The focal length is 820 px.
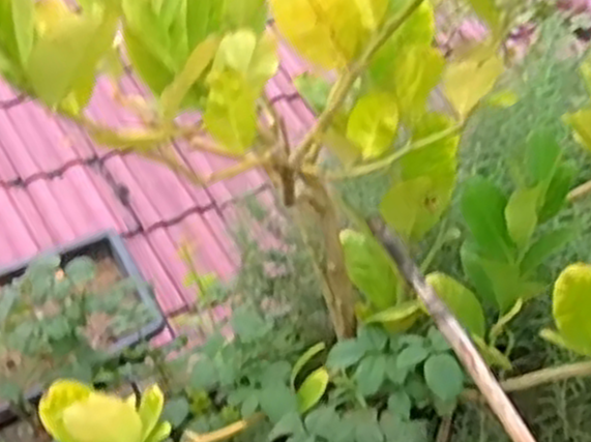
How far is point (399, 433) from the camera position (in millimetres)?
599

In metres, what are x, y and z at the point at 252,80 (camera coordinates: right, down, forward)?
(-0.020, -0.066, 0.388)

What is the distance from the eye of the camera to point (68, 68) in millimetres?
289

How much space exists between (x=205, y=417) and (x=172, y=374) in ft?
0.465

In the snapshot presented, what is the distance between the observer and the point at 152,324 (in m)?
0.858

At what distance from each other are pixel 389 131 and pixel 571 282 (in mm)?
149

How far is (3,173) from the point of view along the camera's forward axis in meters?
2.691

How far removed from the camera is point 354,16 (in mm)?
395

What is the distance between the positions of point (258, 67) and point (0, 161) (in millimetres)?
2526

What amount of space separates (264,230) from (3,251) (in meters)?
1.875

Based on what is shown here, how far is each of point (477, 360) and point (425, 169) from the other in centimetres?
18.8

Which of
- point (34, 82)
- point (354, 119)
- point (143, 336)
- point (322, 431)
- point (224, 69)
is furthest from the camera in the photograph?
point (143, 336)

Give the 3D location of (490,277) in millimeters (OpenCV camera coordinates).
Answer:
(146, 43, 617)

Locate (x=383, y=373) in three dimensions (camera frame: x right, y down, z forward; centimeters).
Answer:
(6.9, 11.9, 63.5)

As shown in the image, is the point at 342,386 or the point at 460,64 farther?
the point at 342,386

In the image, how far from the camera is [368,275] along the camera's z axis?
689mm

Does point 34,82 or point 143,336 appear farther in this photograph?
point 143,336

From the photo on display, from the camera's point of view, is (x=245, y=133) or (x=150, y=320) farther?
(x=150, y=320)

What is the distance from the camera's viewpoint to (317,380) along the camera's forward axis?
2.218 feet

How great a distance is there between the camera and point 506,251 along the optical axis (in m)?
0.619

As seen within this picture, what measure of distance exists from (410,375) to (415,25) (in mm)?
304

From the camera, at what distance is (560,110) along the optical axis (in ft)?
2.933

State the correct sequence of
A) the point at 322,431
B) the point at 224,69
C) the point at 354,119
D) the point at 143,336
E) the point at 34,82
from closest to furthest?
1. the point at 34,82
2. the point at 224,69
3. the point at 354,119
4. the point at 322,431
5. the point at 143,336
